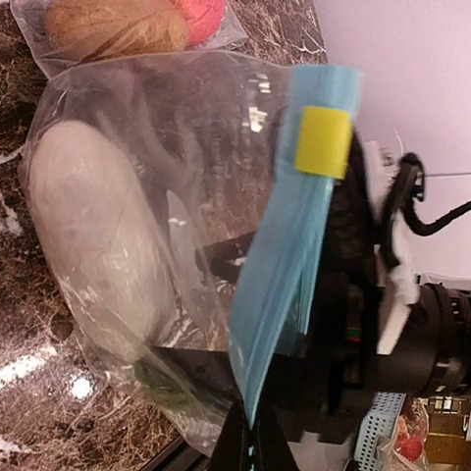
Input: fingertips to the red-pink ball at column 203, row 15, forward component along the gripper's pointing direction only (inches)? Roughly is fine. Leave out the unit.
Output: 7
Input: how to center the jaws on the bag at column 68, row 33? left or right, up or down, how much
Answer in inches. Roughly is fine.
Output: left by 4 / up by 5
Input: Gripper needs to face the red-pink ball at column 203, row 15. What's the shift across and up/down (inches)? Roughly is fine.
Output: left by 1 / up by 6
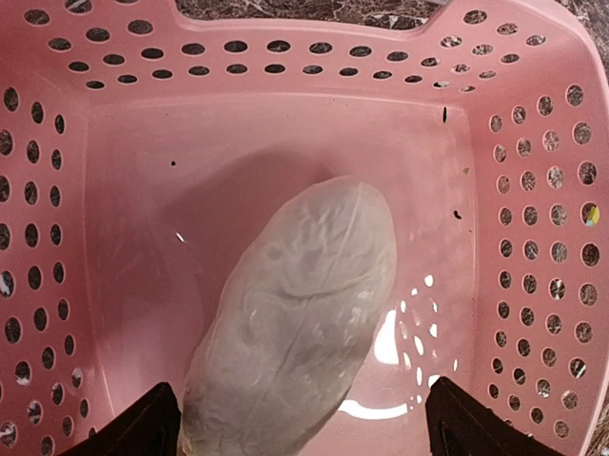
Input: fingertips to the pink basket at column 162, row 130, forward component along the gripper's pointing direction only (inches)? Roughly is fine. Leave out the unit.
Output: 3
Input: how to center the jaws on the pink basket at column 162, row 130? left or right, up or down, how much
Answer in inches. Roughly is fine.
Output: left by 2 / up by 3
